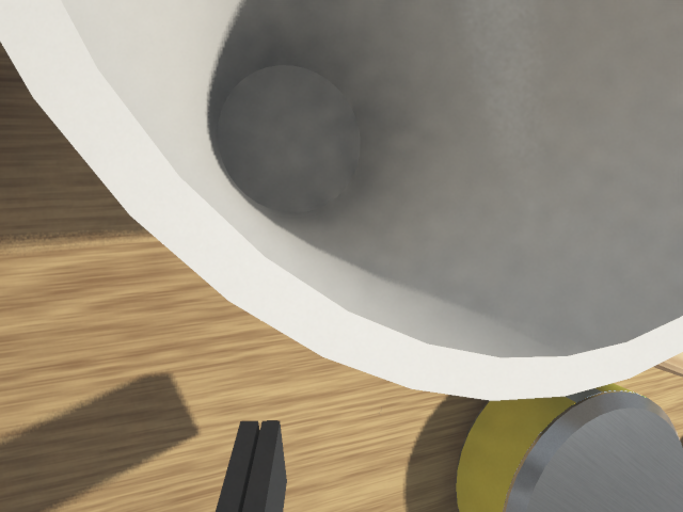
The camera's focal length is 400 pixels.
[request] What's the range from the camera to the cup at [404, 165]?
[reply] I'd estimate 4.1 inches.
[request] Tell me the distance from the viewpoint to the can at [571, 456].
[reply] Estimated at 5.1 inches.
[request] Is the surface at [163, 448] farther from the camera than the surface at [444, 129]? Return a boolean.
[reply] True
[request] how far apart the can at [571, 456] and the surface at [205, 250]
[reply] Around 6.0 inches.
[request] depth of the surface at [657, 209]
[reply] 1.7 inches or so.
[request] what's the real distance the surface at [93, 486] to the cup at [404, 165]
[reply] About 5.2 inches apart.
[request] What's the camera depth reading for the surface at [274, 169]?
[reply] The camera is 4.9 inches from the surface at [274, 169].
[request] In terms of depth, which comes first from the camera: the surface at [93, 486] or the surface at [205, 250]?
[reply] It looks like the surface at [205, 250] is nearer.
